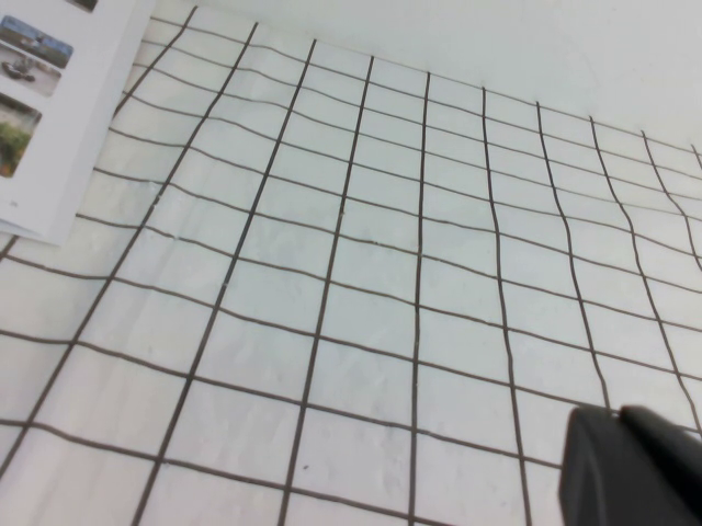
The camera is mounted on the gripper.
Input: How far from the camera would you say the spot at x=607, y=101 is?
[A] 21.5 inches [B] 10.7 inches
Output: A
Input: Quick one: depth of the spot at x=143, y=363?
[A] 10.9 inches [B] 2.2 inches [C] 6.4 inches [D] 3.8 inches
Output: A
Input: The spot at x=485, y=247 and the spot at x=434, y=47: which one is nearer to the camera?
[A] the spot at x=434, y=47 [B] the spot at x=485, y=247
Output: B
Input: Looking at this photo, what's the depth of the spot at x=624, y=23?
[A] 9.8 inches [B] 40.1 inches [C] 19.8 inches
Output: C
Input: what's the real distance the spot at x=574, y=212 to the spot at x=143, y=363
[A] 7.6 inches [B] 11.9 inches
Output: B
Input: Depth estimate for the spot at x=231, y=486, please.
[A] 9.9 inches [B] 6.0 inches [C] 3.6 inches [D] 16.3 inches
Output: A
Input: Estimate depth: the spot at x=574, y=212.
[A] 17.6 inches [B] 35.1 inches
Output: A
